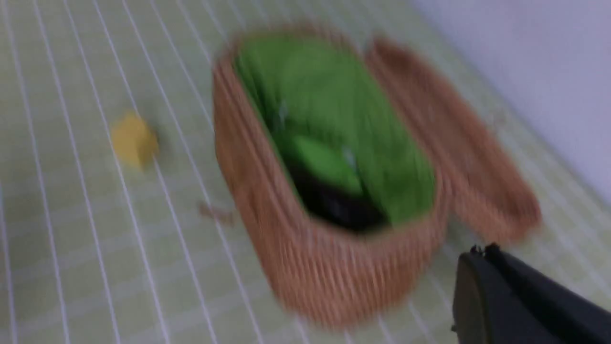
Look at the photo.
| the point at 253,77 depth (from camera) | 0.474 m |
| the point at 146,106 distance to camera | 0.634 m |
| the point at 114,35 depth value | 0.734 m |
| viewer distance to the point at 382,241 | 0.357 m |
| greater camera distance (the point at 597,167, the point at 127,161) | The point at 597,167 |
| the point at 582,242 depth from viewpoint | 0.592 m |
